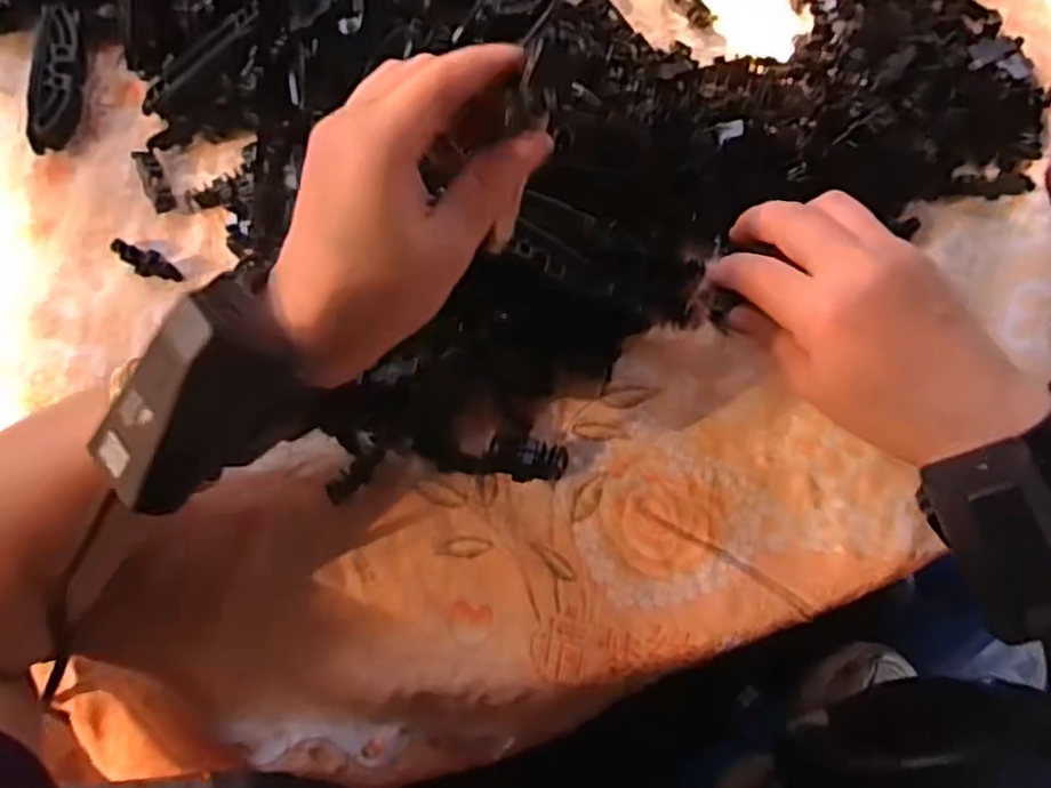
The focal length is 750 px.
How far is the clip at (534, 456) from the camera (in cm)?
33.6
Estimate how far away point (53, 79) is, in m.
0.37
